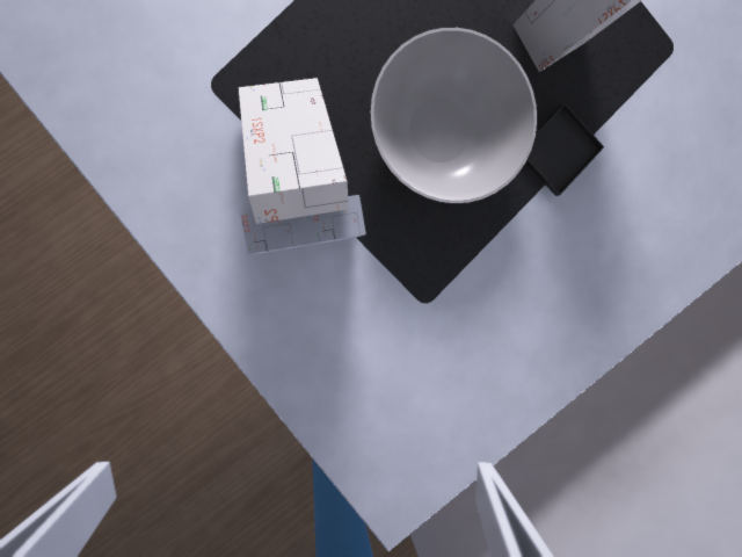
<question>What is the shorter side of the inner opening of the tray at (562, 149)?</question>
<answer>69 millimeters</answer>
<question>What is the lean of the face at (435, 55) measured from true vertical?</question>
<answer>33 degrees</answer>
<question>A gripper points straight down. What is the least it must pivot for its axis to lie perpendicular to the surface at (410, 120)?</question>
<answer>6 degrees</answer>
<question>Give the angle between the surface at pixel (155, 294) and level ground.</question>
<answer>0 degrees</answer>
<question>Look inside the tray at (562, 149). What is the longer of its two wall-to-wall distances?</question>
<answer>77 millimeters</answer>
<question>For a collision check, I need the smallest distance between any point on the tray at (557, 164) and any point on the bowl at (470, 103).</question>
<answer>29 millimeters</answer>
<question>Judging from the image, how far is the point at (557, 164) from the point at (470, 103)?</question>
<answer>129 millimeters</answer>
